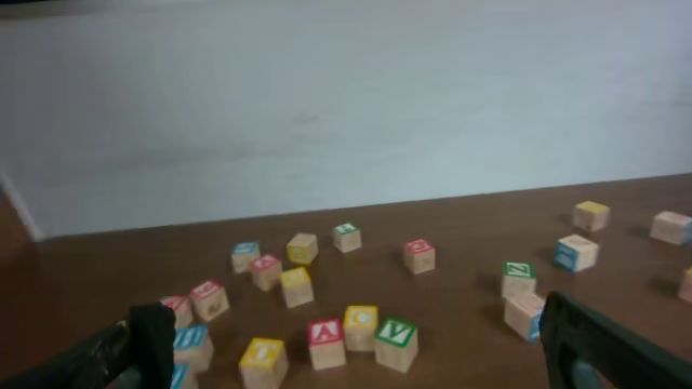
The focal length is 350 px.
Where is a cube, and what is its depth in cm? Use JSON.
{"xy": [328, 351], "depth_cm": 32.0}
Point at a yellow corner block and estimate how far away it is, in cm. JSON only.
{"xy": [263, 351], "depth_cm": 31.3}
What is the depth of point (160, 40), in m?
0.534
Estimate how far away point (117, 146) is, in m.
0.594
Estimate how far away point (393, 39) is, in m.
0.544
